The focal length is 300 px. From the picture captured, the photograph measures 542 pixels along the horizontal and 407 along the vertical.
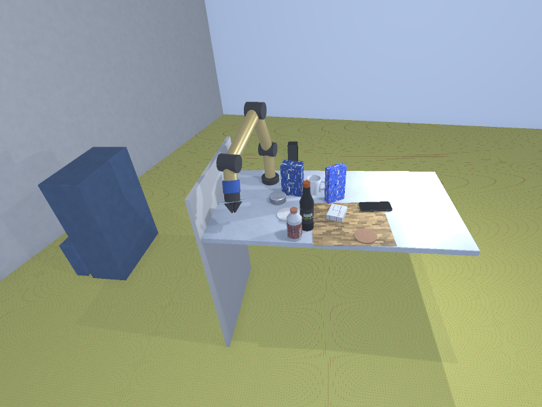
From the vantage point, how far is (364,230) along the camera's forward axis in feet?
4.277

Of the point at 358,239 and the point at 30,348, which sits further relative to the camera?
the point at 30,348

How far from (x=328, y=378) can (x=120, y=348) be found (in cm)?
126.0

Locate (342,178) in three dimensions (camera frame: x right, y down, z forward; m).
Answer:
(0.337, -0.117, 1.439)

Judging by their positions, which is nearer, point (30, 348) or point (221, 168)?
point (221, 168)

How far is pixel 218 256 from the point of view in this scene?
5.216ft

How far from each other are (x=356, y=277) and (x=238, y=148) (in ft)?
4.664

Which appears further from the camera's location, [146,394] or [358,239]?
[146,394]

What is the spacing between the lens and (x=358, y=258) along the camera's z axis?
7.697 feet

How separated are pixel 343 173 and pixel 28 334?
225.4 cm

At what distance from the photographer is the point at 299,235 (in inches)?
50.11

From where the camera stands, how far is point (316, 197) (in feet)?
5.073

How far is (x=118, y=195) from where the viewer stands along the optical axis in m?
2.225

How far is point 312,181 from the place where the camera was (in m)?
1.597

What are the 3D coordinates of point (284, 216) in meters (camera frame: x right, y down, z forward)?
(0.065, 0.059, 1.429)

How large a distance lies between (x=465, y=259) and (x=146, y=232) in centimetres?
252.5

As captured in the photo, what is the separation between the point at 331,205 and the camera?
4.702 feet
